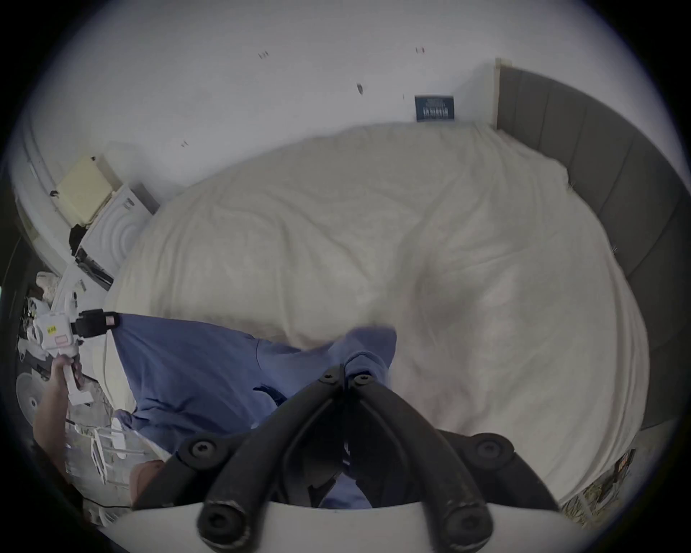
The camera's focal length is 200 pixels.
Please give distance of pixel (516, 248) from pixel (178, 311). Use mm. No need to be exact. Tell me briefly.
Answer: distance from pixel (516, 248) to pixel (178, 311) is roughly 701 mm
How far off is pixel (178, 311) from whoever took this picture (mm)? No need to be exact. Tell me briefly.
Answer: Along the camera's viewing axis, pixel (178, 311) is 374 mm out.
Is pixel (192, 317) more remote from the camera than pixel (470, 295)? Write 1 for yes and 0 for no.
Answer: 1
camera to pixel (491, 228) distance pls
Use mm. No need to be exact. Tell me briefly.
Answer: Pixel (491, 228) sits 293 mm from the camera.
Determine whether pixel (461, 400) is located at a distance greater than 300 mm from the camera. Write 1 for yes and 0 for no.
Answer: 0
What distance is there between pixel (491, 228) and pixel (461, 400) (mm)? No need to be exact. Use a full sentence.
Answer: Pixel (461, 400) lies at a distance from pixel (491, 228) of about 279 mm.
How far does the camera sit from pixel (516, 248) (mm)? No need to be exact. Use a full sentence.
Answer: Relative to the camera, pixel (516, 248) sits at a depth of 260 mm.
